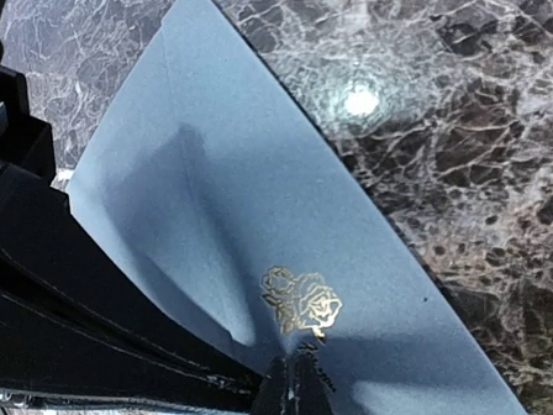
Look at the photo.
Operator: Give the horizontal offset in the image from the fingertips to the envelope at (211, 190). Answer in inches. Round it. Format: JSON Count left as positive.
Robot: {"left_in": 1}
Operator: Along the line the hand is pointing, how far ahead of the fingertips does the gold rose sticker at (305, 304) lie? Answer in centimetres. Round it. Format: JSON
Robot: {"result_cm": 1}
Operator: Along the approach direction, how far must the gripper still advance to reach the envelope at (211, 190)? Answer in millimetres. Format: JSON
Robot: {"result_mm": 41}
